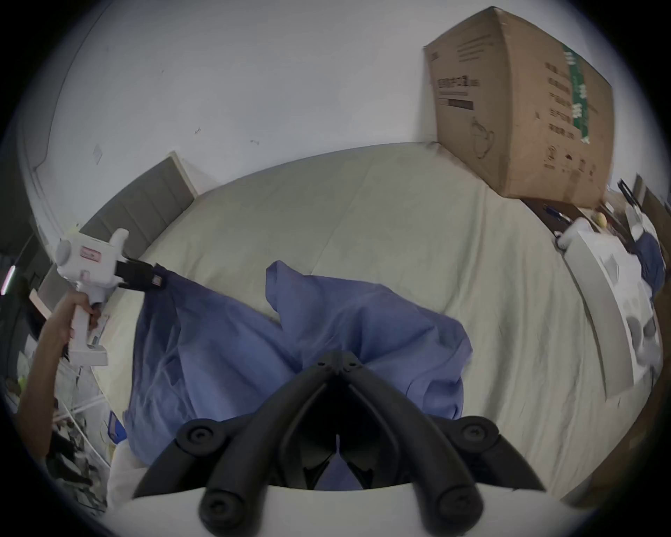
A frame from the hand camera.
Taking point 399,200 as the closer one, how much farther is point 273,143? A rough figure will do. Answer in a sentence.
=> Depth difference is 47 centimetres.
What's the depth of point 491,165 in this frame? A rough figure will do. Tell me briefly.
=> 38 centimetres or so.
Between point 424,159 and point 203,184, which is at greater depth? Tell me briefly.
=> point 203,184
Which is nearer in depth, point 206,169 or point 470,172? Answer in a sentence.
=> Pretty sure it's point 470,172.
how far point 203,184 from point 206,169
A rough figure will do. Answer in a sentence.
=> My estimate is 13 centimetres.
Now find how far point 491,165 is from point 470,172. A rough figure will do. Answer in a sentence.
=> I'd say 9 centimetres.
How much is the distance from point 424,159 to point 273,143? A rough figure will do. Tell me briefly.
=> About 76 centimetres apart.
